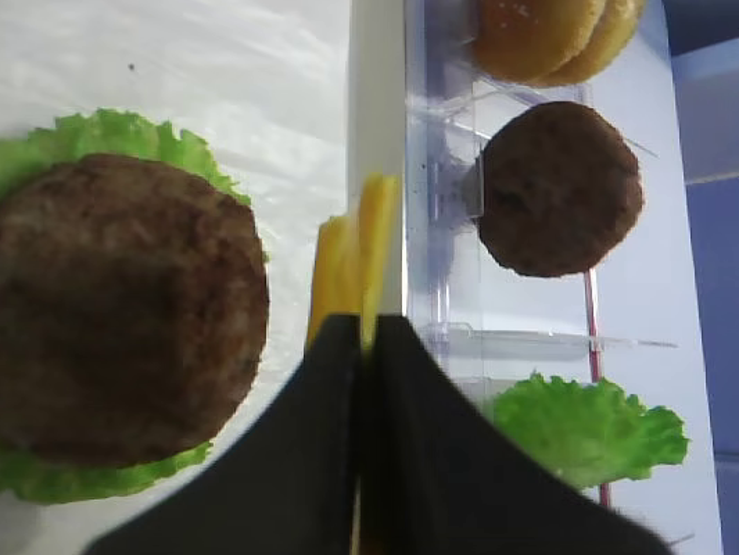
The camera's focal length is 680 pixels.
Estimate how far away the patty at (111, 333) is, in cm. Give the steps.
Physical span ~ 8.4 cm
Edges: (106, 466), (119, 155)
Span in pixels = sqrt((119 - 106)**2 + (466 - 155)**2) = 311 px
Depth = focal length * physical span / span in pixels = 680 * 8.4 / 311 = 18.4 cm
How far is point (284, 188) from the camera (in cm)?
28.6
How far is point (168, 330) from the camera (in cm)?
19.6
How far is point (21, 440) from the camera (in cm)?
16.4
